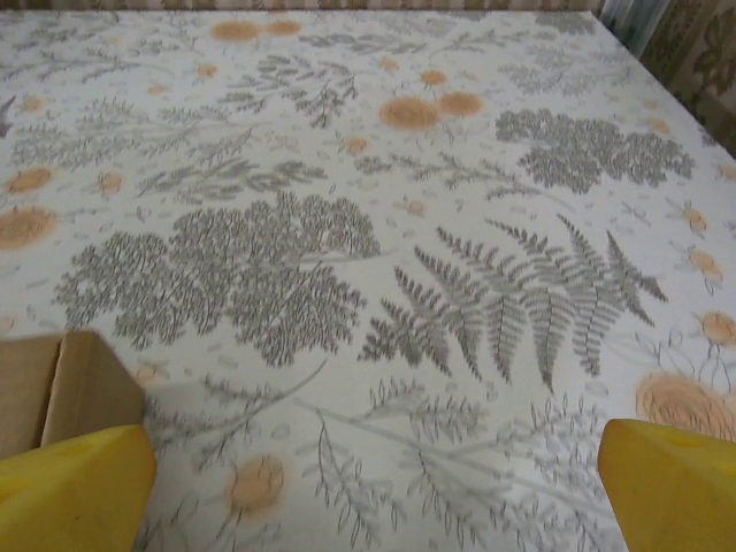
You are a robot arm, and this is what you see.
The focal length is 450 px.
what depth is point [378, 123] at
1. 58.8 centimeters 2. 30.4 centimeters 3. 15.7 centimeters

2

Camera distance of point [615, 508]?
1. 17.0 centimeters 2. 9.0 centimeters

2

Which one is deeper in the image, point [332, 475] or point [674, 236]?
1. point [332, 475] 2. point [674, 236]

2

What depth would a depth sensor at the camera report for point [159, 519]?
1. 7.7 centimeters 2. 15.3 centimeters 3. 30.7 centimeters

2

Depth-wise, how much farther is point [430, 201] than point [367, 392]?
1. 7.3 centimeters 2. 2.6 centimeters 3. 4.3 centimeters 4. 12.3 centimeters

1

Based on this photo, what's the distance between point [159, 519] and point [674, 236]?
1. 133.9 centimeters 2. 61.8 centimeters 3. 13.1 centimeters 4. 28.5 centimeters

4

